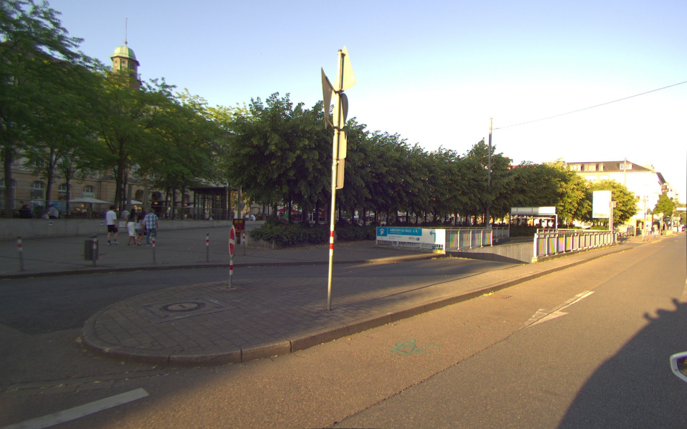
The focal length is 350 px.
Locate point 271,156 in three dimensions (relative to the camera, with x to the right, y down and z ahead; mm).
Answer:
(-3429, -2678, 16186)

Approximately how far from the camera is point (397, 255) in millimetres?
13963

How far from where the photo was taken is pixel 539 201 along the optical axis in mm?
36735

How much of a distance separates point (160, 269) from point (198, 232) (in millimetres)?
13972

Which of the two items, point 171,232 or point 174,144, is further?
point 174,144

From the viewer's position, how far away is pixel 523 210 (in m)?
31.9

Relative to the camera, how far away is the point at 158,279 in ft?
28.3

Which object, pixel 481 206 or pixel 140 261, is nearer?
pixel 140 261

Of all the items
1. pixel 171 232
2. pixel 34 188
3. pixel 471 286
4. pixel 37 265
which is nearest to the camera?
pixel 471 286

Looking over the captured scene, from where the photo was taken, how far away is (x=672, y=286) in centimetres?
885

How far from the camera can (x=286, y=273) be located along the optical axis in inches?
387

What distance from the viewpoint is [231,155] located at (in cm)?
1687

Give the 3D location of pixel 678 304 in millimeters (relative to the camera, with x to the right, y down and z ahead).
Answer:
(6430, 1625, 6818)

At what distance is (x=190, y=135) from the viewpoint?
3632cm

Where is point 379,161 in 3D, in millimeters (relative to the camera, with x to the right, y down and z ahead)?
(2249, -3612, 23836)

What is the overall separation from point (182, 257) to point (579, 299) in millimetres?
11768

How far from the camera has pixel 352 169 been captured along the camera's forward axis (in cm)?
2146

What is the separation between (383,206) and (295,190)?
13354 millimetres

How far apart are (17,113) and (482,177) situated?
32679 millimetres

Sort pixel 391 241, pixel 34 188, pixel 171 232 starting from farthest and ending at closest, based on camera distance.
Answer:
1. pixel 34 188
2. pixel 171 232
3. pixel 391 241

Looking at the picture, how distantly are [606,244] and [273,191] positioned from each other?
22790 millimetres

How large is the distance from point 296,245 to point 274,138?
5076mm

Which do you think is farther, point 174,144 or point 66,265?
point 174,144
